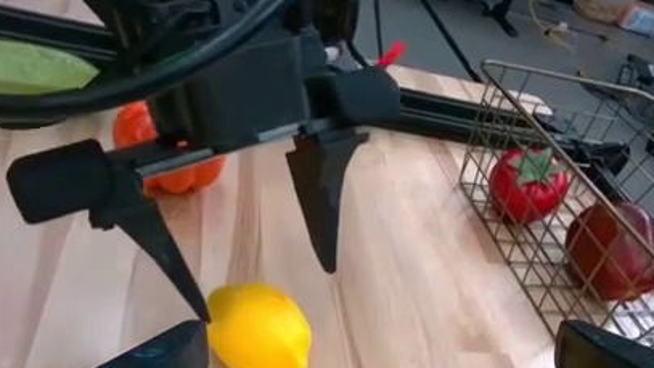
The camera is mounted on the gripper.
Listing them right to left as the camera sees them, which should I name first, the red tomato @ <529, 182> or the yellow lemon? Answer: the red tomato
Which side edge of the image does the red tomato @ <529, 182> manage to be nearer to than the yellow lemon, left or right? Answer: right
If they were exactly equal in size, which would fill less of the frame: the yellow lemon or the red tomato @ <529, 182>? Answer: the red tomato
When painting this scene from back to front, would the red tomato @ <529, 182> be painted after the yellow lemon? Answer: no
